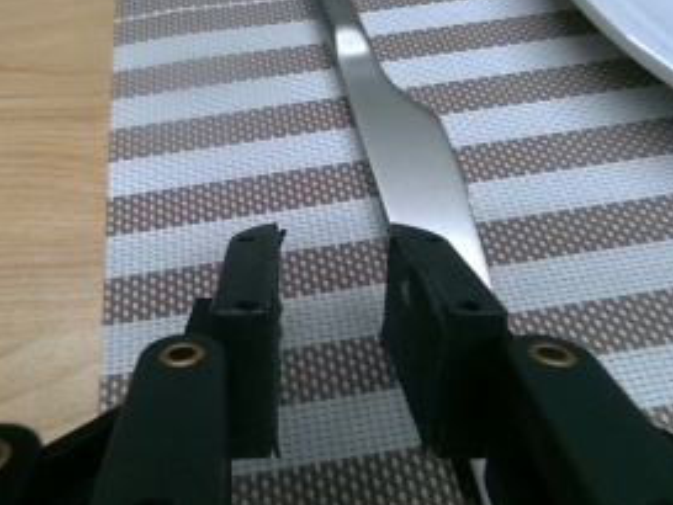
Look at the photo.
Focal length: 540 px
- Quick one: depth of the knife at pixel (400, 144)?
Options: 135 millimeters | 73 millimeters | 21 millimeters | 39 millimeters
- 135 millimeters
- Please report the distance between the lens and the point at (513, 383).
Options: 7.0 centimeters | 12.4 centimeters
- 7.0 centimeters
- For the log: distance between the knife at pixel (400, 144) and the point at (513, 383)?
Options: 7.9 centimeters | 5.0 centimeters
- 7.9 centimeters
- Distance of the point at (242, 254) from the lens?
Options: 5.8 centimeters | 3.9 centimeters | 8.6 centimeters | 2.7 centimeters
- 8.6 centimeters
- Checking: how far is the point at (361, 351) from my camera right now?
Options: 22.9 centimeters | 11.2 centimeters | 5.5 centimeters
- 11.2 centimeters
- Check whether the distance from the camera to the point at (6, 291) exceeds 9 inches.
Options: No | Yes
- No
